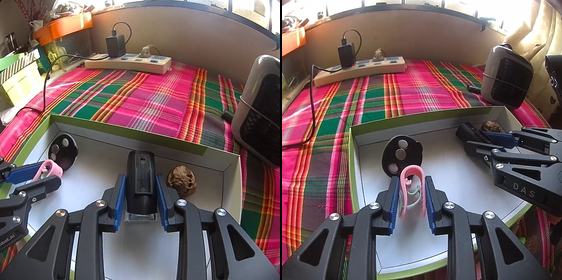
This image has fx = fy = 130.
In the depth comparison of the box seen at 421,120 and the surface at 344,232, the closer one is the surface at 344,232.
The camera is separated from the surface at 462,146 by 17.1 cm.
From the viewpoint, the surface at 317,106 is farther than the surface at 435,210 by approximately 12.9 cm.
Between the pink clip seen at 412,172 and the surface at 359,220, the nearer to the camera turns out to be the surface at 359,220.
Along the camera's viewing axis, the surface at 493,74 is 20.7 cm out.
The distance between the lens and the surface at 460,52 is 42.6 cm.
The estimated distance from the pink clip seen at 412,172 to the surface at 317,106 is 23.8 cm.
